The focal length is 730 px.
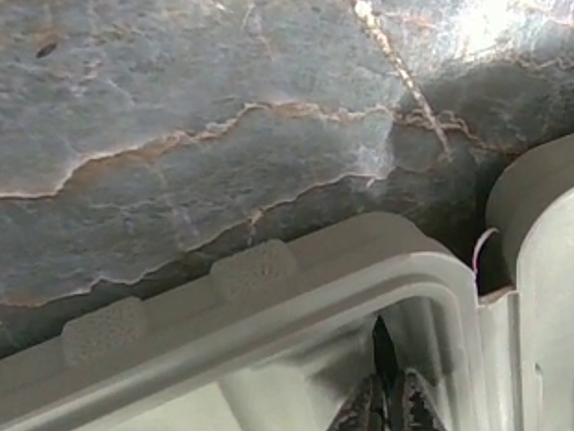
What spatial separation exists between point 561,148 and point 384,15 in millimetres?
40

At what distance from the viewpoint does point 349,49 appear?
0.12m

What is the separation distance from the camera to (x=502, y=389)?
0.478 feet

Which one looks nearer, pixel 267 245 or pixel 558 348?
pixel 267 245

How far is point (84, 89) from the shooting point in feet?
0.37

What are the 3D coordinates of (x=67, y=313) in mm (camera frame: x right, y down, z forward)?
(-38, 17, 132)

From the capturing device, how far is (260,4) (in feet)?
0.38

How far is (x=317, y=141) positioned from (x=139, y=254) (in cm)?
3.6

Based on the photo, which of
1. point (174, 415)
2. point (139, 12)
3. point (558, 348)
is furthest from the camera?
point (558, 348)

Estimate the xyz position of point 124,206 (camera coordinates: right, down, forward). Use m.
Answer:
(-0.026, -0.001, 0.125)

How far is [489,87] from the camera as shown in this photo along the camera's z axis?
0.14 meters

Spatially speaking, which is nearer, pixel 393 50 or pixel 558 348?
pixel 393 50

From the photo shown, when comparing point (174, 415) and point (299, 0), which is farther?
point (174, 415)

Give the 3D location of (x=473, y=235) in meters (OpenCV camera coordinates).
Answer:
(0.040, 0.004, 0.153)

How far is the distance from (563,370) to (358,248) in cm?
9.1

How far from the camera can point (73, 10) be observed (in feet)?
0.35

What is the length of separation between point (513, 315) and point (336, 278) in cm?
4.1

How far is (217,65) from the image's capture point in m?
0.12

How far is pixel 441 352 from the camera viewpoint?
132mm

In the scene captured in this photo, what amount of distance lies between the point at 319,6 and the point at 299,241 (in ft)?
0.13

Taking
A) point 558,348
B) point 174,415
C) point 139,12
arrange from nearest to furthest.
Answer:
point 139,12
point 174,415
point 558,348

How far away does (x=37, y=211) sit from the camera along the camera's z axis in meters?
0.12

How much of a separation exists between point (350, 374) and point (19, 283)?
6.6 centimetres
